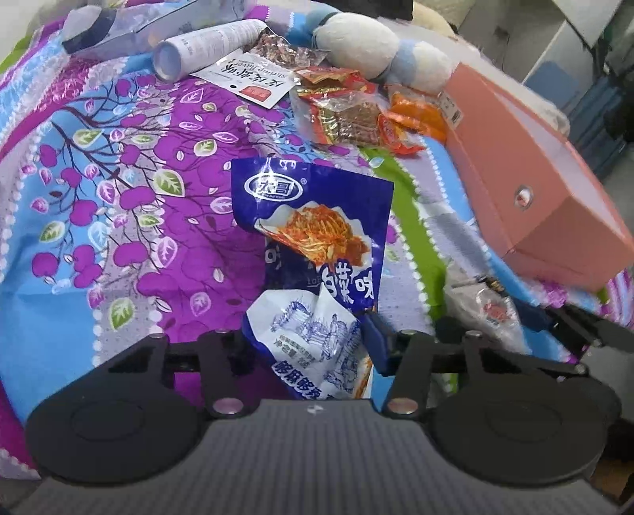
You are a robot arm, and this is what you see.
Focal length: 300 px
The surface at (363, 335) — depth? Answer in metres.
Roughly 0.137 m
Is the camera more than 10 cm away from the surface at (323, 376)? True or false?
True
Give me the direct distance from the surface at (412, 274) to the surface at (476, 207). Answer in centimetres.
Roughly 15.9 cm
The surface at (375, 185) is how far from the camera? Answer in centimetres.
Roughly 19.1 cm
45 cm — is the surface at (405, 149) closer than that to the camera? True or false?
True
